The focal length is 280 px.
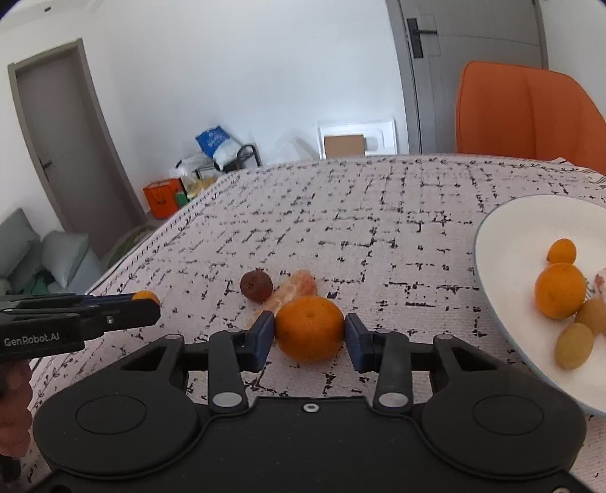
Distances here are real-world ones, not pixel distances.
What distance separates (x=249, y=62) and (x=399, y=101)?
954mm

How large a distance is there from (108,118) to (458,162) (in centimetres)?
277.6

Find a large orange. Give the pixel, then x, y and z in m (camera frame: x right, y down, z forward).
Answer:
[310, 327], at (0.000, 0.037, 0.131)

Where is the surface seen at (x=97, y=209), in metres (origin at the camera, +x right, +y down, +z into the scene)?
(-1.930, -0.370, 2.003)

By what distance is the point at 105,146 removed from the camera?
195.8 cm

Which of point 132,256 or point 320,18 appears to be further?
point 320,18

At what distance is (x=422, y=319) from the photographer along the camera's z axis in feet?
0.57

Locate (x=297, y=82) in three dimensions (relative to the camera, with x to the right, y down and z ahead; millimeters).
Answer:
(-81, -1007, 1485)

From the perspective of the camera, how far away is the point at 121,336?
216 millimetres

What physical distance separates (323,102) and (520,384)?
1732mm

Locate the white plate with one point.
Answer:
(511,236)

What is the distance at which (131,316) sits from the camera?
5.94 inches

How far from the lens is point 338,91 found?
1.45m

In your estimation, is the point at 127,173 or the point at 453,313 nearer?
the point at 453,313

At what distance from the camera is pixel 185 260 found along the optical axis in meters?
0.29

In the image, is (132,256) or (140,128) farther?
(140,128)

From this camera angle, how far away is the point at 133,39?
1.45 meters

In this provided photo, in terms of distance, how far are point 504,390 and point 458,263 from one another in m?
0.17

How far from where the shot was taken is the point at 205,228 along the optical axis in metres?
0.36
